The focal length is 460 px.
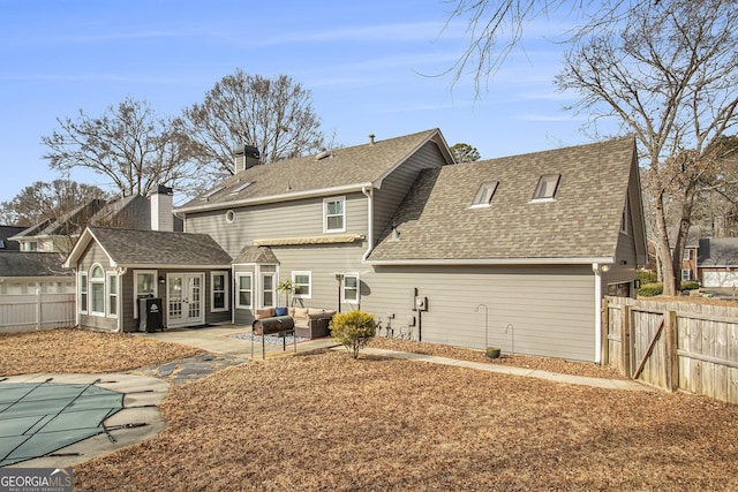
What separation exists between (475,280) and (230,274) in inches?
430

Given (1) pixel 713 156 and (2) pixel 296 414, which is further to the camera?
(1) pixel 713 156

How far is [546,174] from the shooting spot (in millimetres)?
14219

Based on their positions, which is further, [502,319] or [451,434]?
[502,319]

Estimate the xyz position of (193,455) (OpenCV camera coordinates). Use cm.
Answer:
(-217, 259, 566)

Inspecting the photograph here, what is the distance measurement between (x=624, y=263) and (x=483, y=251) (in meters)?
4.62

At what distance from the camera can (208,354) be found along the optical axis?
12508 mm

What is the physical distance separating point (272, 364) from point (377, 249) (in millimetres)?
5697

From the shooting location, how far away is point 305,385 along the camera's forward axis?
9.09 metres

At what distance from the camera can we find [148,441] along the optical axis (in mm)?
6090

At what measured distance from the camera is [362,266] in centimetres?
1570

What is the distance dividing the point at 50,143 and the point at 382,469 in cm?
3593

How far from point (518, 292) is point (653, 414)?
5.22 m

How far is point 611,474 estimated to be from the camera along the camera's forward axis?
16.7 feet

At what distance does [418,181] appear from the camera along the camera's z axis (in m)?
17.5

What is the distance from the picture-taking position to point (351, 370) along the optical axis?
410 inches

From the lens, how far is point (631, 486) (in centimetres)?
479

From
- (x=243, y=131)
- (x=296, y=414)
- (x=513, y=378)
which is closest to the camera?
(x=296, y=414)

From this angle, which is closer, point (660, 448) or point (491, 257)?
point (660, 448)

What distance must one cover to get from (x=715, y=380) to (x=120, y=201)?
34236 mm

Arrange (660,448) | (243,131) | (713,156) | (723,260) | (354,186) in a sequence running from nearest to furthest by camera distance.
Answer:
(660,448) < (354,186) < (713,156) < (243,131) < (723,260)

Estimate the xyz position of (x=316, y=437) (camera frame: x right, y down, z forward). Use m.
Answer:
(-0.72, 2.62, 6.29)

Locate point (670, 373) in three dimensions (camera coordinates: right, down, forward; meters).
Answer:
(5.54, 2.35, 8.45)
